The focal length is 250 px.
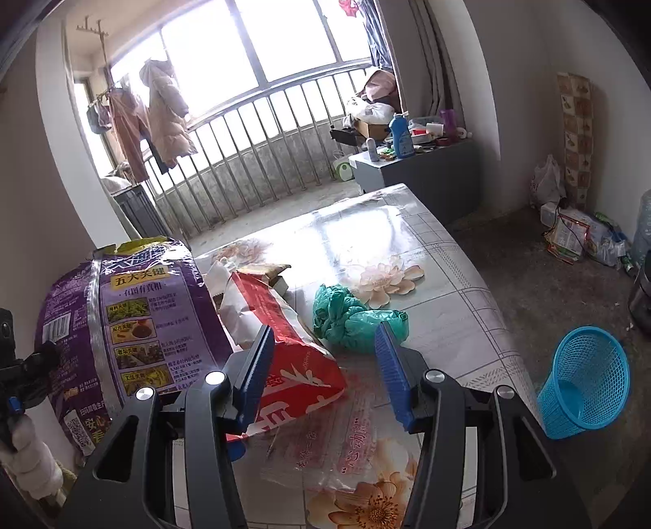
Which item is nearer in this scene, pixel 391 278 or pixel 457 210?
pixel 391 278

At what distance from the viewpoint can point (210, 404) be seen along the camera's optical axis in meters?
0.059

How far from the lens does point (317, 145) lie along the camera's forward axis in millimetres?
2185

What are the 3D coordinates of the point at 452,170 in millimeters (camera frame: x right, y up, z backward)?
(622, 477, -1035)

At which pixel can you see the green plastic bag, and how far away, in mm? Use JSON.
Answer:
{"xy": [350, 318], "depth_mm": 222}

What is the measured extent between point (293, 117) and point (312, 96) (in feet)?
0.907

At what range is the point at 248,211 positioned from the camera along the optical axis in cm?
246.2

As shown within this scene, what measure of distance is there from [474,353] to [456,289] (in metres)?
0.091

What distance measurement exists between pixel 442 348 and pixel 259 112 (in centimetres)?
238.6

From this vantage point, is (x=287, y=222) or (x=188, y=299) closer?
(x=188, y=299)

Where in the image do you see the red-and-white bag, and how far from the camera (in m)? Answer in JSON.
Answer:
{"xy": [285, 358], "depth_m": 0.173}

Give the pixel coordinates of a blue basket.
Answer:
(582, 383)

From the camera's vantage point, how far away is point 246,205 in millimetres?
2441

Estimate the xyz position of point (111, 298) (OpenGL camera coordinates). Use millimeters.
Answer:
(-157, -22, -134)

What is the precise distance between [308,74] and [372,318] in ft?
7.982

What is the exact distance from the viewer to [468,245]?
1016mm

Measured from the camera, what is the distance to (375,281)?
0.322 m

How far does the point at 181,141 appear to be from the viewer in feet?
4.768

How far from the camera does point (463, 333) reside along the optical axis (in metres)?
0.218

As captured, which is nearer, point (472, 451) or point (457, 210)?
point (472, 451)
